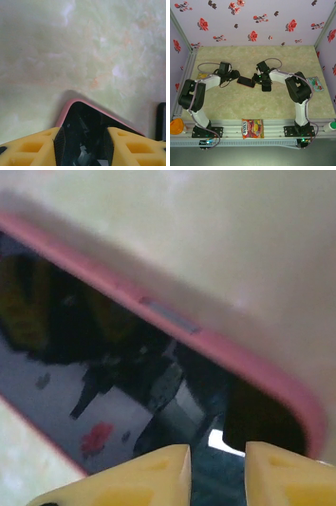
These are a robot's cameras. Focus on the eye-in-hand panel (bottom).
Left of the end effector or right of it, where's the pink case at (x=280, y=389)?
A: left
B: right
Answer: B
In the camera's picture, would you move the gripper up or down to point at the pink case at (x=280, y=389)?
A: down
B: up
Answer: B
